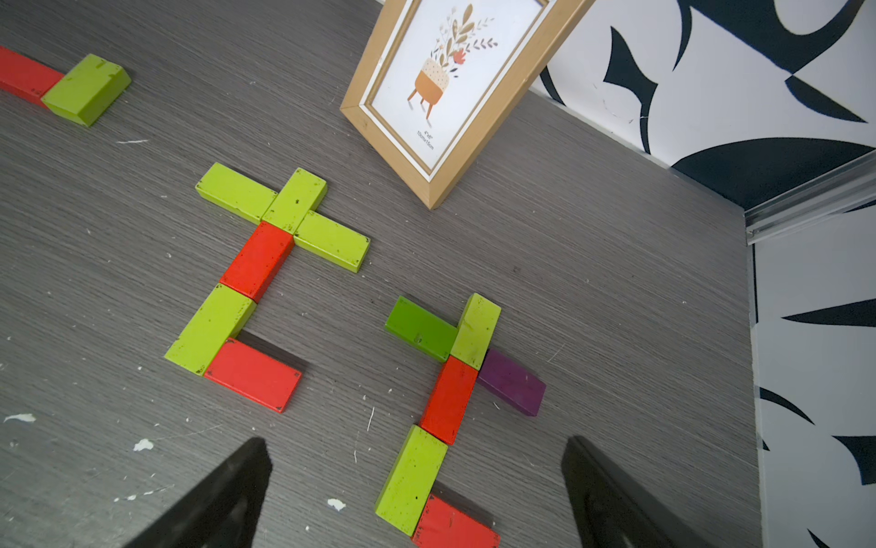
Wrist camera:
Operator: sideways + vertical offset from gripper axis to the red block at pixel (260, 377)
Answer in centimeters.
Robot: To line the gripper up with the red block at pixel (260, 377) in its own frame, it should move 11.9 centimeters to the left and 7.3 centimeters down.
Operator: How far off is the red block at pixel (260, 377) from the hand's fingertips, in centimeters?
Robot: 17.5 centimeters away.
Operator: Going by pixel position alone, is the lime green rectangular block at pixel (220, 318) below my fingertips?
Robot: No.
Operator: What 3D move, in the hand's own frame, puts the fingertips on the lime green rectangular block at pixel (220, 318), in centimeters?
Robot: You'd move 15.2 centimeters to the left, 4.0 centimeters down and 12.8 centimeters forward.
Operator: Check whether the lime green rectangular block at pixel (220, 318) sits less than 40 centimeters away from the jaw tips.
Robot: Yes
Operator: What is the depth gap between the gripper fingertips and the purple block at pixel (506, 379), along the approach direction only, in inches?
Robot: Approx. 5.3 inches.
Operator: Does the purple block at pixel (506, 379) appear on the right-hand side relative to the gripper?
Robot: Yes
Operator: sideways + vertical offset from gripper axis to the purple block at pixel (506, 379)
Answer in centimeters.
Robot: In the gripper frame, pointing the fingers straight at the purple block at pixel (506, 379) calls for a shift of 7.1 centimeters to the right and 10.3 centimeters down.
